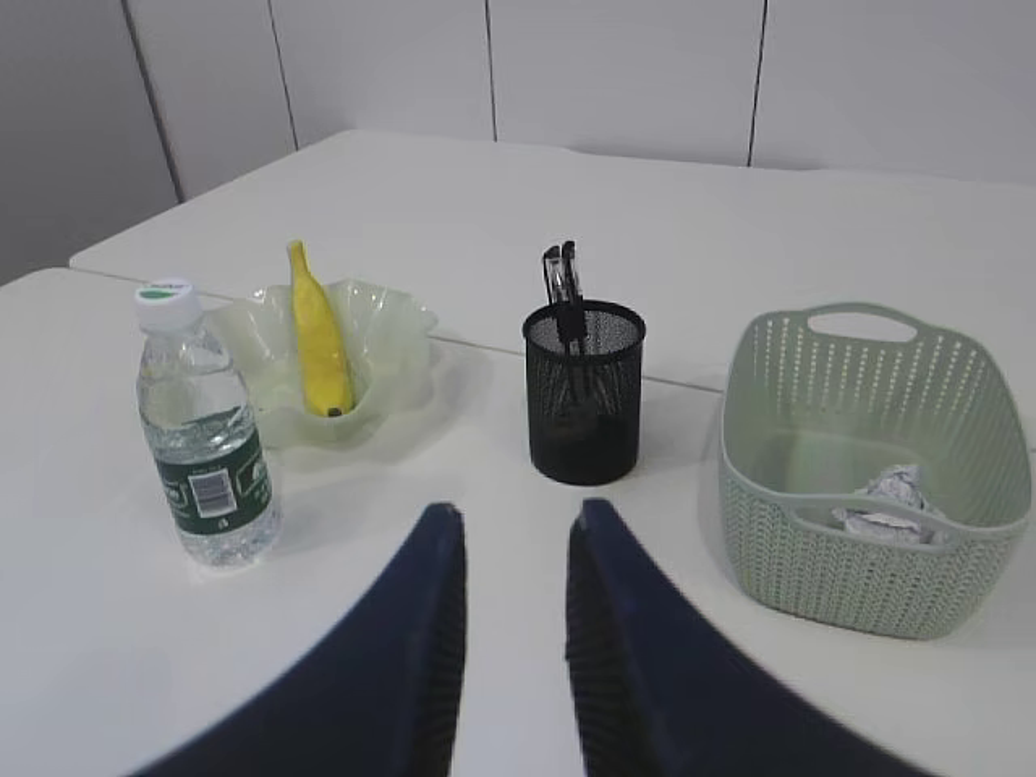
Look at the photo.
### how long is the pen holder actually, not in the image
Around 128 millimetres, longest side.

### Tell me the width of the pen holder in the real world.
Somewhere near 75 millimetres.

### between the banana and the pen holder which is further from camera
That would be the banana.

